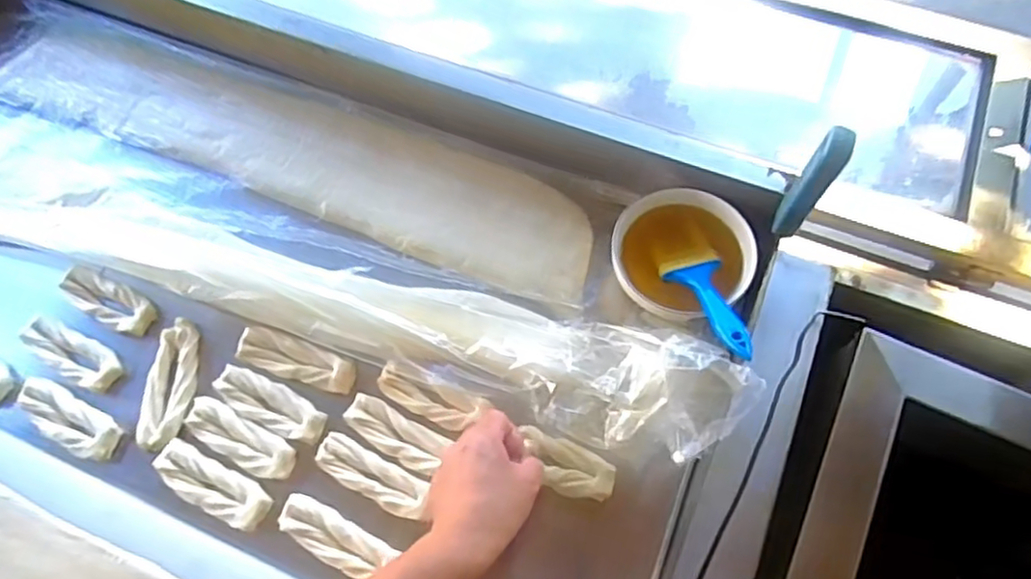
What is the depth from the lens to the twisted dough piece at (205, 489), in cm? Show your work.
Edge pixels: (157, 455), (264, 516)
Real size parallel to the image plane ≈ 10.5 cm
Size in the image = √((264 - 157)² + (516 - 455)²) = 123 px
Focal length ≈ 670 px
Distance from the camera = focal length × real size / size in the image = 670 × 10.5 / 123 = 57.2 cm
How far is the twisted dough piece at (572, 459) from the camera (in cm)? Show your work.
Edge pixels: (518, 431), (615, 474)
Real size parallel to the image plane ≈ 8.9 cm
Size in the image = √((615 - 518)² + (474 - 431)²) = 106 px
Distance from the camera = focal length × real size / size in the image = 670 × 8.9 / 106 = 56.3 cm
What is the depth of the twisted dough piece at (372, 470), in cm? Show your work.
Edge pixels: (319, 446), (425, 507)
Real size parallel to the image plane ≈ 10.6 cm
Size in the image = √((425 - 319)² + (507 - 446)²) = 122 px
Distance from the camera = focal length × real size / size in the image = 670 × 10.6 / 122 = 58.2 cm
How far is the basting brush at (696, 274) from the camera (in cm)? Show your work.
Edge pixels: (667, 235), (749, 360)
Real size parallel to the image plane ≈ 12.7 cm
Size in the image = √((749 - 667)² + (360 - 235)²) = 149 px
Distance from the camera = focal length × real size / size in the image = 670 × 12.7 / 149 = 57.1 cm
